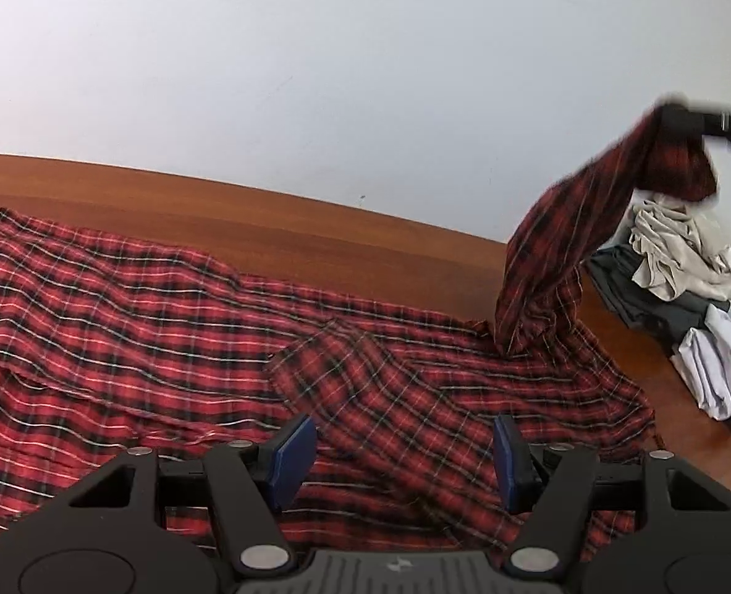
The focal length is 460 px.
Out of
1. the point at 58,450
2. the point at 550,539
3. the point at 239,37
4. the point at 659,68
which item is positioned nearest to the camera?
the point at 550,539

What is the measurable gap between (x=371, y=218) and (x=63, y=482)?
0.560 meters

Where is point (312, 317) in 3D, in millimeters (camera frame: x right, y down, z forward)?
(-54, 21, 474)

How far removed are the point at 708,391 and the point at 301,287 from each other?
2.429 feet

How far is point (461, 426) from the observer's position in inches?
16.75

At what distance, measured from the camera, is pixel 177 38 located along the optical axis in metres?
0.470

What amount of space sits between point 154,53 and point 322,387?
17.51 inches

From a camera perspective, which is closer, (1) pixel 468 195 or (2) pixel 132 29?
(2) pixel 132 29

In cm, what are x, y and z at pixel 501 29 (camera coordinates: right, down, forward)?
(18.3, -38.0, 56.1)

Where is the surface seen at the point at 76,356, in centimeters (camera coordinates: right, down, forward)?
(-23.5, 4.5, 32.2)

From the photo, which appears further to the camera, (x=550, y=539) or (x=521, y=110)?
(x=521, y=110)

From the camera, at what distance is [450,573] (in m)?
0.056

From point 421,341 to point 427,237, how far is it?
0.867 ft

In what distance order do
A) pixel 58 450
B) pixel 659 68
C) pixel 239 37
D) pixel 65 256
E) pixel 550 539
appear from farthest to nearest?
pixel 659 68, pixel 239 37, pixel 65 256, pixel 58 450, pixel 550 539

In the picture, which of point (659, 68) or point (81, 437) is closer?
point (81, 437)

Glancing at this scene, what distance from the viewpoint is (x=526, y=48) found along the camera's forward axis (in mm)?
588

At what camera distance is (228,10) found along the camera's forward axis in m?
0.467

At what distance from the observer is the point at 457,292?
63.5 cm

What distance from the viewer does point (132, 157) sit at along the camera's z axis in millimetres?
552

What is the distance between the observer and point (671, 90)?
26.69 inches

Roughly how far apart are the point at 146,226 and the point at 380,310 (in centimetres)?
28.7

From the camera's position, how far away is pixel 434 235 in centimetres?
74.5

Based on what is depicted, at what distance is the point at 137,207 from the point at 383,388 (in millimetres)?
356
